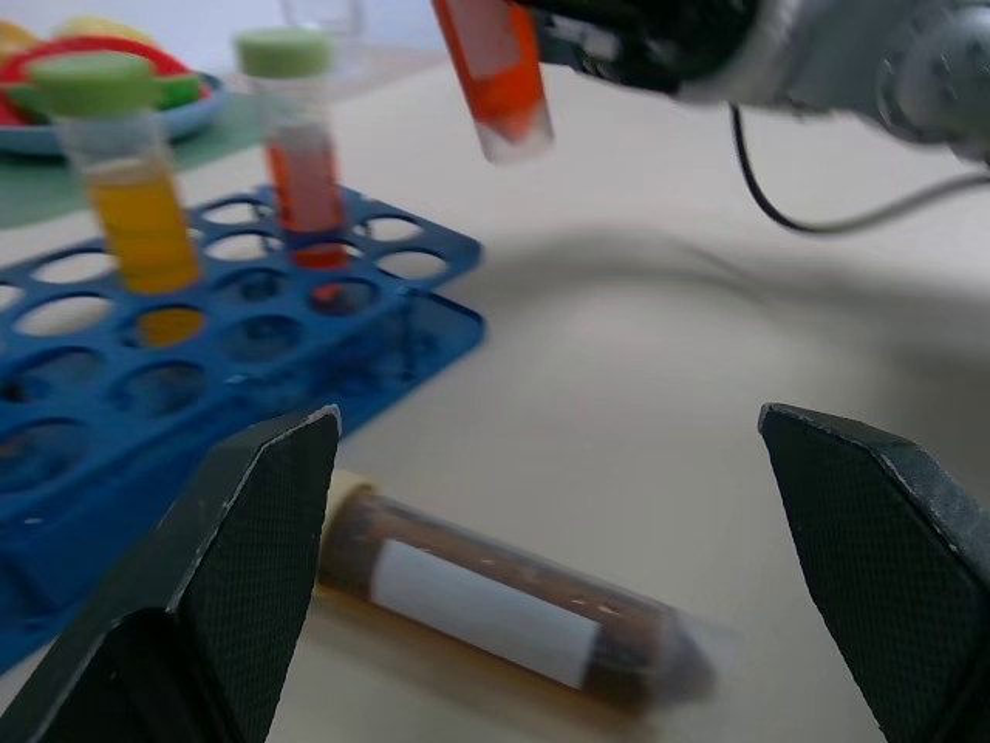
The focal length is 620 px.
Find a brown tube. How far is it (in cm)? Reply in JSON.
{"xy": [634, 649], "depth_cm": 14.1}
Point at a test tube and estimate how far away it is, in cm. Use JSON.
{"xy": [489, 34], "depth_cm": 19.9}
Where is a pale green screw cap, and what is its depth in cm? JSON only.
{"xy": [87, 84], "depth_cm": 18.4}
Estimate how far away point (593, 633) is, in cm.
14.4
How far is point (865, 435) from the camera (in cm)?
8.0
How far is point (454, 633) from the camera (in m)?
0.155
